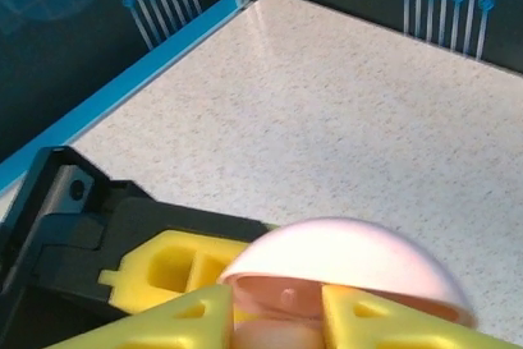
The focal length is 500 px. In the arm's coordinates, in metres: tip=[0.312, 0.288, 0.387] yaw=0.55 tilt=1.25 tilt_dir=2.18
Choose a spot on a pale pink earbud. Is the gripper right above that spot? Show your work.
Pale pink earbud: pixel (288, 343)
Going straight down, the gripper lands at: (277, 309)
Gap right in the image ≈ 0.004 m
Gap up in the image ≈ -0.012 m
Image right, in the arm's axes = (cos(yaw), sin(yaw)) = (cos(0.55), sin(0.55)) = (0.853, 0.523)
Image up, in the arm's axes = (-sin(yaw), cos(yaw)) = (-0.523, 0.853)
Move = gap right × image right + gap up × image up = 0.004 × (0.853, 0.523) + (-0.012) × (-0.523, 0.853) = (0.010, -0.008) m
Target = tip + move = (0.312, 0.288) + (0.010, -0.008) = (0.322, 0.280) m
Distance to move = √(0.010² + (-0.008)²) = 0.013 m
Lined up (within 0.02 m)? 0.013 < 0.02, so yes
